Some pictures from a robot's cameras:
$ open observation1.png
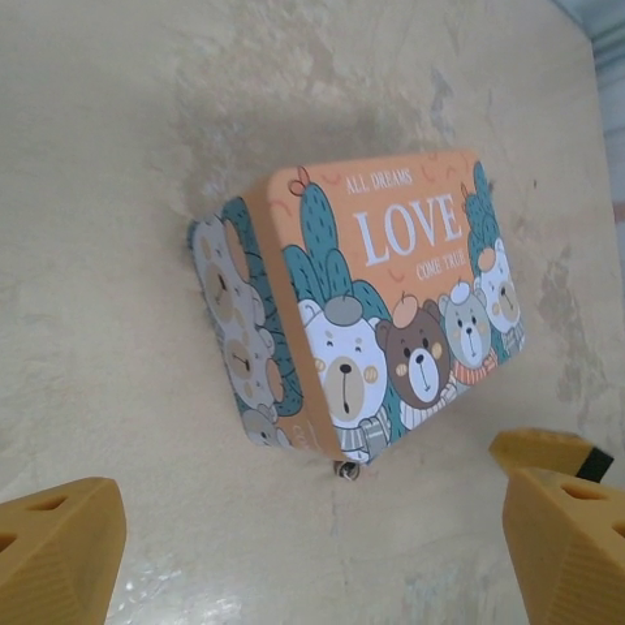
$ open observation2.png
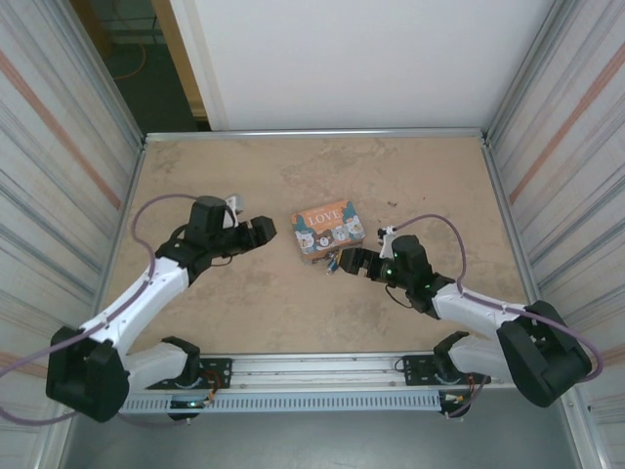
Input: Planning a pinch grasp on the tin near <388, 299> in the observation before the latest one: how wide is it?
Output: I'd estimate 5.0 inches.
